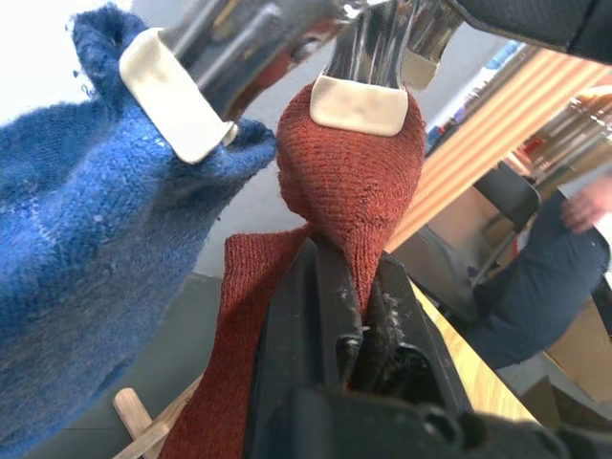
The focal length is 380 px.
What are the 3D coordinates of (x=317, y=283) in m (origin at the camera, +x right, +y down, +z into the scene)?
(0.002, 0.010, 0.069)

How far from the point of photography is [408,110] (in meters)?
0.09

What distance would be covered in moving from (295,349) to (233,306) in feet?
0.14

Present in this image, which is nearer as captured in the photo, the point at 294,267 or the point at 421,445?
the point at 421,445

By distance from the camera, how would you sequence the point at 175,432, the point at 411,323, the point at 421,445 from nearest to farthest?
1. the point at 421,445
2. the point at 411,323
3. the point at 175,432

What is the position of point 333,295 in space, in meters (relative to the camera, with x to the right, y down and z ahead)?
(0.005, 0.011, 0.067)

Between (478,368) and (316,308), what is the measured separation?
1.586ft

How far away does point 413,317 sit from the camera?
68mm

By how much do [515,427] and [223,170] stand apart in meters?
0.07

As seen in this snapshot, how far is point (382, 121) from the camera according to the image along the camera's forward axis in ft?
0.29

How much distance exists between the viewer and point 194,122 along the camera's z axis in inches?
2.87

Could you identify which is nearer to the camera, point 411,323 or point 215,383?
point 411,323

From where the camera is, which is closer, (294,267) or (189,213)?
(294,267)

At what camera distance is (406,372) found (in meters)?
0.06

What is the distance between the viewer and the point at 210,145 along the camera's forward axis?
0.08 m

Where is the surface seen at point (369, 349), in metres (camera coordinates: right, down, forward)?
(0.012, 0.021, 0.067)

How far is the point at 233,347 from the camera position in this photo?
9.6 centimetres

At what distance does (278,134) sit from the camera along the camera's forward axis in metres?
0.11

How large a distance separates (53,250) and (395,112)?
80mm

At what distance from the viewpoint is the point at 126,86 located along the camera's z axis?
0.07 m

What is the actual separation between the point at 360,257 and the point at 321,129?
0.107 feet

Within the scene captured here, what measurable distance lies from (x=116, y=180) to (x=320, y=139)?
0.04m

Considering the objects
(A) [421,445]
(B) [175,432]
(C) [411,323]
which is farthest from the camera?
(B) [175,432]
